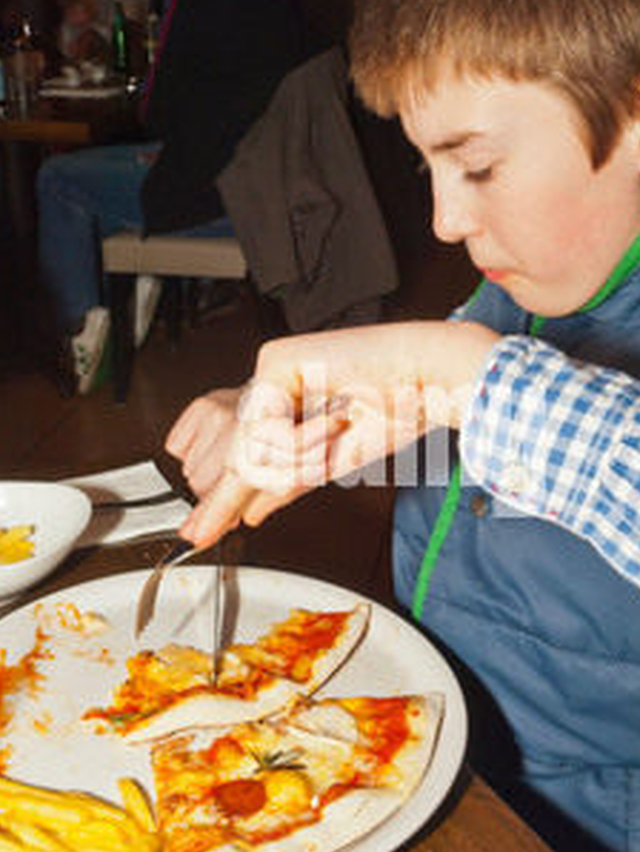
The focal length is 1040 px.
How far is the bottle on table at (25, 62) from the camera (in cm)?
384.8
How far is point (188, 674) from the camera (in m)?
0.900
